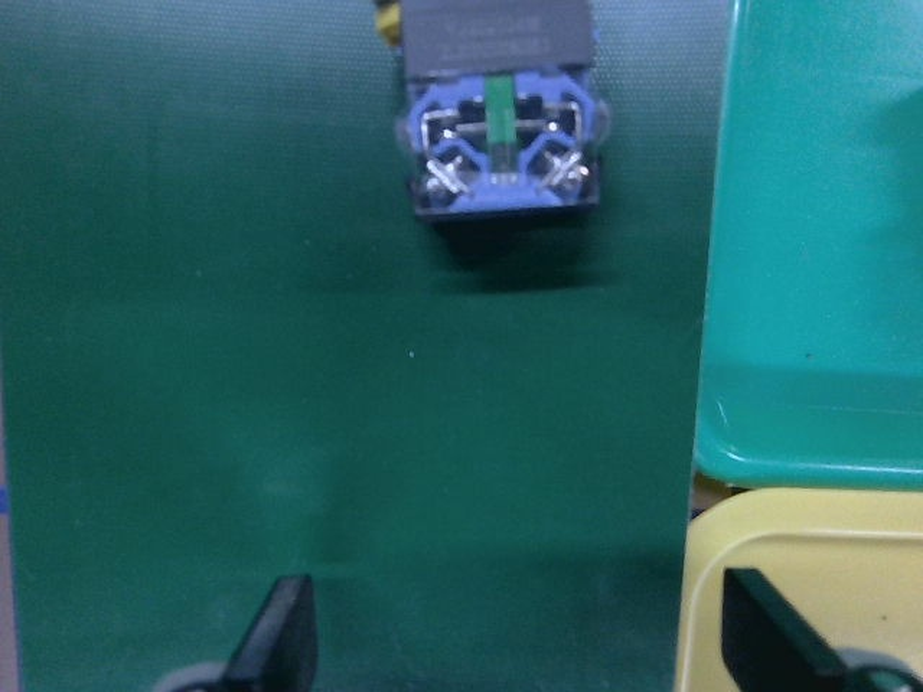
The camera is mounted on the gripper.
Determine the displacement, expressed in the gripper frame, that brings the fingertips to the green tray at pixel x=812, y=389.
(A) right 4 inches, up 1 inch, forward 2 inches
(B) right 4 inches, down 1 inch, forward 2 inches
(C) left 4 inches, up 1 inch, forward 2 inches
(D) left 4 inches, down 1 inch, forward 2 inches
(A) right 4 inches, up 1 inch, forward 2 inches
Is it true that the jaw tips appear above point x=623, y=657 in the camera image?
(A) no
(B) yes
(B) yes
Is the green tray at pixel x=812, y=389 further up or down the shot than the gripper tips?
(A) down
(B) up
(B) up
